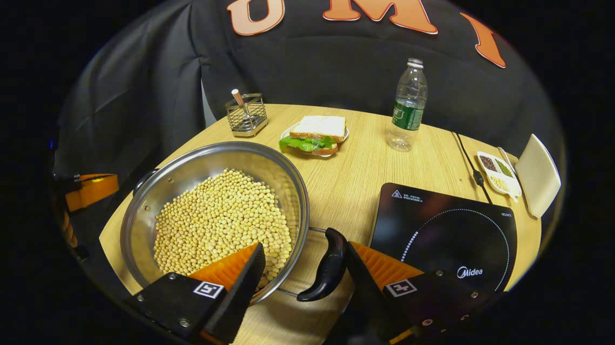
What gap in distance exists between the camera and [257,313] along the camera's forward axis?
0.415 ft

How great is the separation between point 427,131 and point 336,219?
41.3 cm

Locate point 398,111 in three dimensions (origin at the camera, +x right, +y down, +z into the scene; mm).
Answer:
(183, -143, 307)

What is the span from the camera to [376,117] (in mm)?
495

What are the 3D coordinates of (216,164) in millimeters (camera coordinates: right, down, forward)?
(-154, -18, 276)

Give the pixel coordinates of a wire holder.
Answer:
[247, 115]

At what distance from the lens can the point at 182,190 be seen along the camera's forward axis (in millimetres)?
253

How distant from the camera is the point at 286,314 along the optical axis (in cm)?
12.6

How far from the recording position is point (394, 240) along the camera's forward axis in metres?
0.15

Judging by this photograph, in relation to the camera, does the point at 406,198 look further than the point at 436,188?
No

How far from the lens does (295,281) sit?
16.4cm

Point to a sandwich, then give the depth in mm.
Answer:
(316, 133), 357 mm

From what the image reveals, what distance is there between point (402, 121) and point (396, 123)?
19 millimetres

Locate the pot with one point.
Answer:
[216, 217]

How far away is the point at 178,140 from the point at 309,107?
67.6 centimetres

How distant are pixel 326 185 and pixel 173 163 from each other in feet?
0.89

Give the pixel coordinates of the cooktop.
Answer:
(443,237)

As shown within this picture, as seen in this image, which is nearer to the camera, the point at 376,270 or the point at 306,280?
the point at 376,270

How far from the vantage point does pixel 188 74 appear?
21.81 inches

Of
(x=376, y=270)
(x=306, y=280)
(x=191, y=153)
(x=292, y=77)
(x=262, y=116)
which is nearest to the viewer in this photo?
(x=376, y=270)

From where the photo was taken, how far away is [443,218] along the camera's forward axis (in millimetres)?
161

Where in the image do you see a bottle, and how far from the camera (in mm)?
[407, 106], 283 mm
